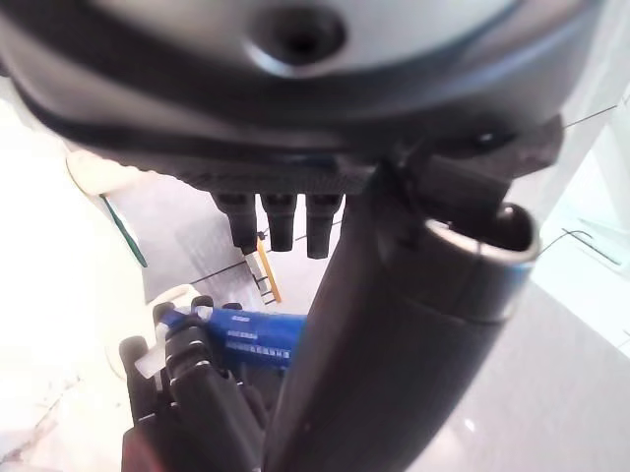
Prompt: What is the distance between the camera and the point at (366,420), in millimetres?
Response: 71 millimetres.

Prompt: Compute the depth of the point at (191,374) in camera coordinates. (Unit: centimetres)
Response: 16.2 centimetres.

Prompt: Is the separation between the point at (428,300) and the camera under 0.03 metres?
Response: No.

